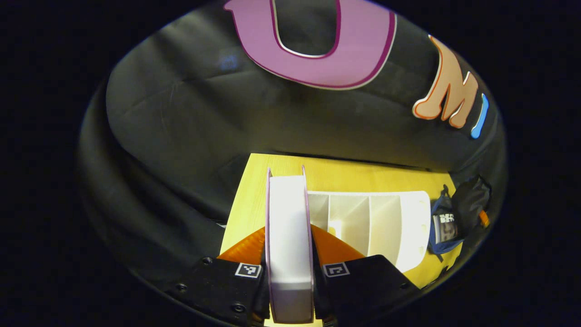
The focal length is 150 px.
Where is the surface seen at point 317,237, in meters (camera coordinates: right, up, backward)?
(0.023, -0.068, -0.107)

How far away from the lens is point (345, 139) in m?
0.379

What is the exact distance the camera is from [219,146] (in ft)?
1.355

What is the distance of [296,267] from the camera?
84mm

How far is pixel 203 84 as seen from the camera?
0.232 m

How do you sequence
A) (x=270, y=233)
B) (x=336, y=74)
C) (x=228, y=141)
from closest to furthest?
1. (x=270, y=233)
2. (x=336, y=74)
3. (x=228, y=141)

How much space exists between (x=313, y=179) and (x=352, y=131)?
0.215 m

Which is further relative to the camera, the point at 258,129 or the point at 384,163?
the point at 384,163

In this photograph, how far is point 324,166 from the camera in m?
0.498

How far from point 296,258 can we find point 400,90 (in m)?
0.360

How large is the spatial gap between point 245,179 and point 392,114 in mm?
479

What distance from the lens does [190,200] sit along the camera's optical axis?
1.544ft

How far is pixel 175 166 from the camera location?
14.01 inches

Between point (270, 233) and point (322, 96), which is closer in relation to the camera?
point (270, 233)

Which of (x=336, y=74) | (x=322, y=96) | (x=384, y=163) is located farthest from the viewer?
(x=384, y=163)

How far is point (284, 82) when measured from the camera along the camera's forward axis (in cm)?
24.1

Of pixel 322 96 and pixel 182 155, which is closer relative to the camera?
pixel 322 96

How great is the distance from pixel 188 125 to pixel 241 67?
234 millimetres

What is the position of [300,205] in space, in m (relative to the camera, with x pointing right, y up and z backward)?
(0.009, -0.040, -0.123)

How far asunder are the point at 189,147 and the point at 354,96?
1.520ft

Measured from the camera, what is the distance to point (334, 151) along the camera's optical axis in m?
0.446

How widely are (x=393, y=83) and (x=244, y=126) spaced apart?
377mm

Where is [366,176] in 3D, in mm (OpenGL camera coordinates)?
(281, -44, -481)
